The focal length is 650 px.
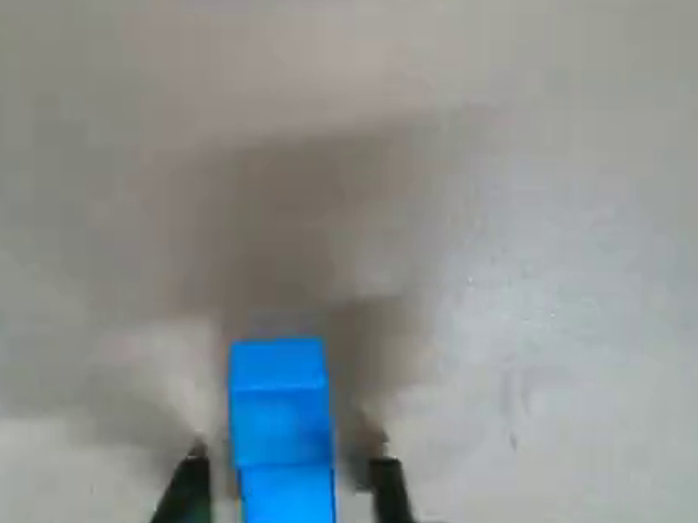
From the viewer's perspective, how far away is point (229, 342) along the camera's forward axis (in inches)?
5.64

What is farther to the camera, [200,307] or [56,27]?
[200,307]

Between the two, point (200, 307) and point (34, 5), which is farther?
point (200, 307)

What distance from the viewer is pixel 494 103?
5.16 inches

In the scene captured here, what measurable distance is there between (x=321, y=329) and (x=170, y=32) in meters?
0.07

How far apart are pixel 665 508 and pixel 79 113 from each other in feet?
0.56

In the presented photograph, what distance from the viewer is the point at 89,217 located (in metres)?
0.13

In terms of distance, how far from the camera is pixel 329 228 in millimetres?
137

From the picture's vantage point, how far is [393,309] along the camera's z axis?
0.14 meters

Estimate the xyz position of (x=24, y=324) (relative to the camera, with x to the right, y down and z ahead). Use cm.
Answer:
(-7.0, 1.4, 13.7)

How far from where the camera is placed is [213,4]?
0.12m

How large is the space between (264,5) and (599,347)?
0.11m

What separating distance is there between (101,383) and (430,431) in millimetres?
77

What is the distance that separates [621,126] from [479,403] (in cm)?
6.9

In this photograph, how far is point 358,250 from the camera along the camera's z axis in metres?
0.14

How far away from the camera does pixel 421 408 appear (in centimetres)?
15.4

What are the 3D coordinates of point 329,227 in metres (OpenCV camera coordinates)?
(-0.004, -0.007, 0.137)

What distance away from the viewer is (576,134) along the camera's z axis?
0.14 meters

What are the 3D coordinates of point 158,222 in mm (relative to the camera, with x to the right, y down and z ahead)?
(-39, -8, 132)

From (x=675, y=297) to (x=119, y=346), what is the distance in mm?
126
